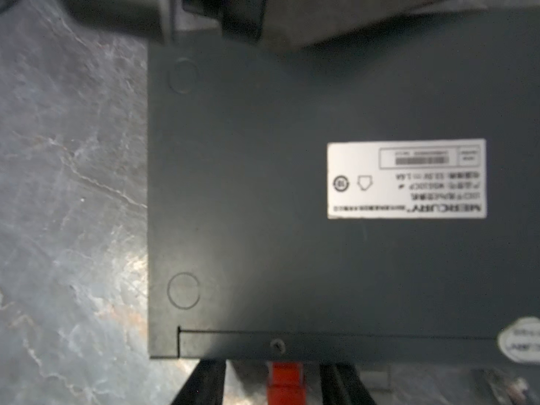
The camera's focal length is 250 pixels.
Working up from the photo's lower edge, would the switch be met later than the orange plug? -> yes
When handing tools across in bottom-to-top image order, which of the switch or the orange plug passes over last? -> the switch
